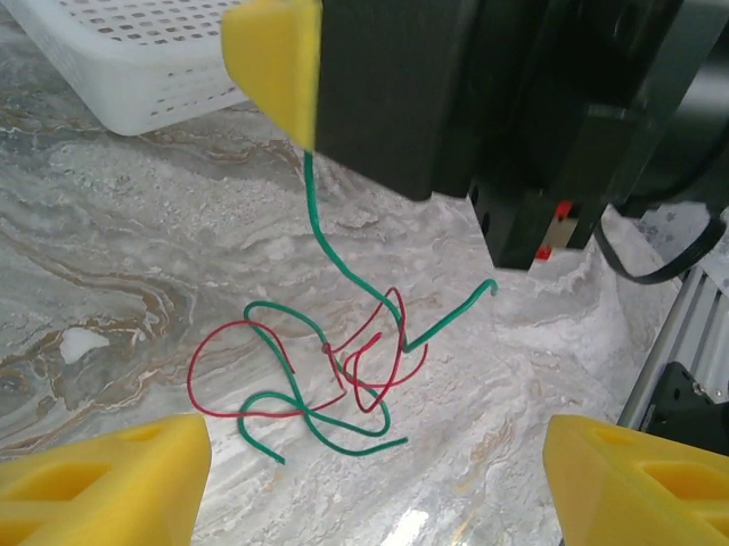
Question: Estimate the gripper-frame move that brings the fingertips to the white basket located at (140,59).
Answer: left by 108 mm, then up by 73 mm, then forward by 154 mm

